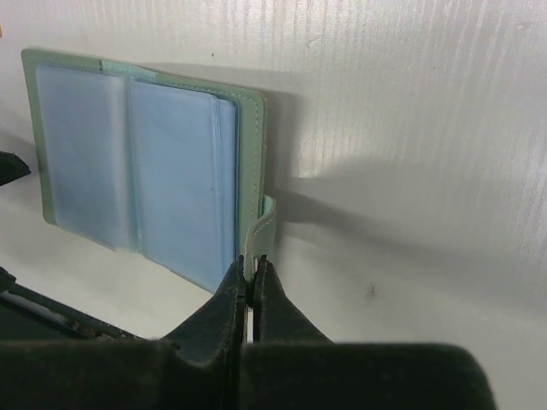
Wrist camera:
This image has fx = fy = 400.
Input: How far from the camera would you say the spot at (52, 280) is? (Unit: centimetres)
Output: 29 cm
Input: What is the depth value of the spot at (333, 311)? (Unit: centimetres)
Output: 19 cm
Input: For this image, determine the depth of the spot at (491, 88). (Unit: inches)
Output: 5 in
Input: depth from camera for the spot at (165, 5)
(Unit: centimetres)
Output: 17 cm
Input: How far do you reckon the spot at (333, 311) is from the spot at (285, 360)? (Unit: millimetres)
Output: 161 mm
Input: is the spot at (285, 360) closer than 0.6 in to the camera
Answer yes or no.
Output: No
